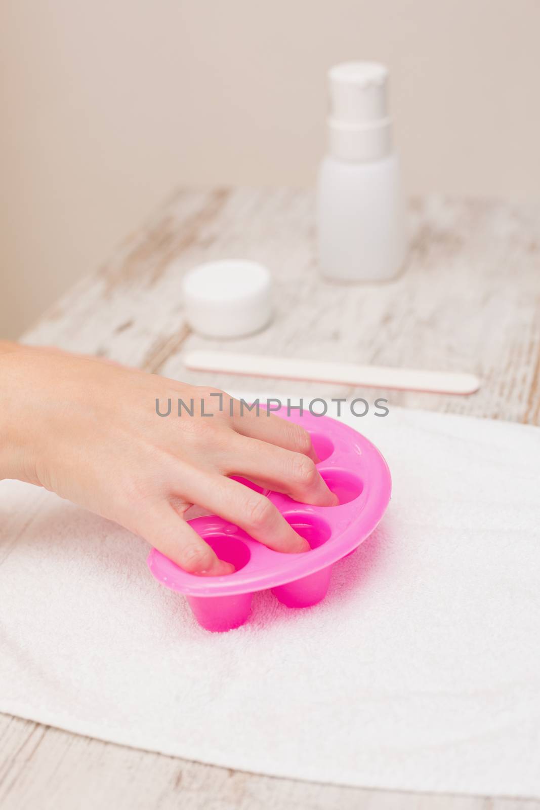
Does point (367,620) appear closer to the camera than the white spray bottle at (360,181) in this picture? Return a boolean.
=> true
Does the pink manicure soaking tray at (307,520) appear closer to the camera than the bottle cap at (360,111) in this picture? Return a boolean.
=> true
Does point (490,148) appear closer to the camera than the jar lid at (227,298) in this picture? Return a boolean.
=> false
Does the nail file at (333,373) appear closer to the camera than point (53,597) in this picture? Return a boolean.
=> false
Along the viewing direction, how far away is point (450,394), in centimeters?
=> 70.7 centimeters from the camera.
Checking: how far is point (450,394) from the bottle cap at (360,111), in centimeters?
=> Straight line: 19.1 centimeters.
